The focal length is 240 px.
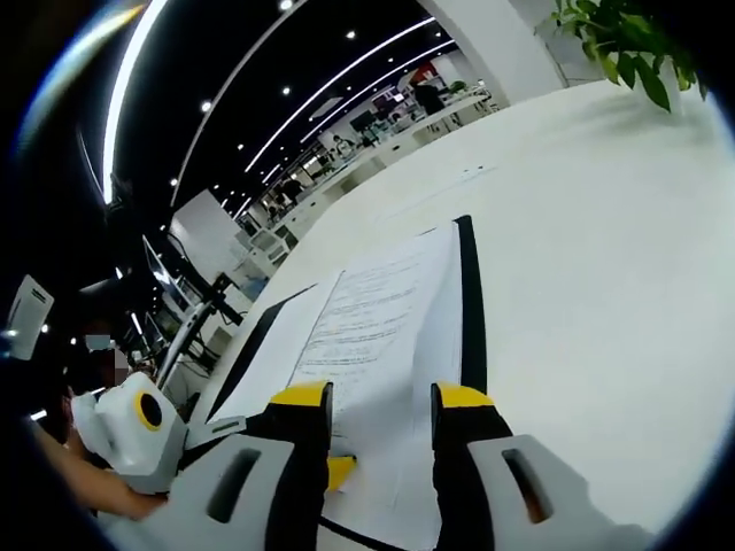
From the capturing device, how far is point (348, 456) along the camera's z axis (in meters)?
0.127

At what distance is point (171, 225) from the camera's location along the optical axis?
334.3 centimetres

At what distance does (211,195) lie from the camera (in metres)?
4.013

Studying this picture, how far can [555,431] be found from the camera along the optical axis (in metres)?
0.078

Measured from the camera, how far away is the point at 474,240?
0.230 meters

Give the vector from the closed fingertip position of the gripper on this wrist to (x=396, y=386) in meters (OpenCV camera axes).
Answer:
(0.009, 0.009, 0.028)

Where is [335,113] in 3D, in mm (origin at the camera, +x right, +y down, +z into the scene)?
(-1077, -4430, 5179)

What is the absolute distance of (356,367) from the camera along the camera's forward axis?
0.631 feet

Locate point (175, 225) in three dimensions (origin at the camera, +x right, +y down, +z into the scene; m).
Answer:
(-3.886, -1.089, 3.378)

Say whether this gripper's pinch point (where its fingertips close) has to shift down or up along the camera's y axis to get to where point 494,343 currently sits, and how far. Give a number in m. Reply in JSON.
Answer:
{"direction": "up", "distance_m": 0.022}

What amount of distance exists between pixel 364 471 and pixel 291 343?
226 mm

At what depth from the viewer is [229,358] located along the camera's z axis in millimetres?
487

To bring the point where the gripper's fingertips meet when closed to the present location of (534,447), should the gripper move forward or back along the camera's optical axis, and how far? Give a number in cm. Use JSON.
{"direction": "back", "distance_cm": 7.6}

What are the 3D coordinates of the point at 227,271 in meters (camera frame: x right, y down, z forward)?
(-2.868, -0.204, 4.044)

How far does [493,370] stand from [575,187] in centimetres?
21.3

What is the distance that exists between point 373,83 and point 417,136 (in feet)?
15.511

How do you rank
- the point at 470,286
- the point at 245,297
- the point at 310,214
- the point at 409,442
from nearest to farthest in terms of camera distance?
the point at 409,442, the point at 470,286, the point at 245,297, the point at 310,214

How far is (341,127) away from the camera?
17.534 ft

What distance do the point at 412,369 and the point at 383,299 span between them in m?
0.099

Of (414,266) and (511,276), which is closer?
(511,276)

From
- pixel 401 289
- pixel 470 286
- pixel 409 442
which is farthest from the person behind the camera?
pixel 401 289

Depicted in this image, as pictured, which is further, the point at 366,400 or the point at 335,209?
the point at 335,209

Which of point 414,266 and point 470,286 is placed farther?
point 414,266

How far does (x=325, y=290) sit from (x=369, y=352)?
0.181m

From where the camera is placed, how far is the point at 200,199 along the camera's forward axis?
149.24 inches

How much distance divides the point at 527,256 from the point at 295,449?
0.652ft

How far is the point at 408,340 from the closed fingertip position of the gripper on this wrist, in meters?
0.062
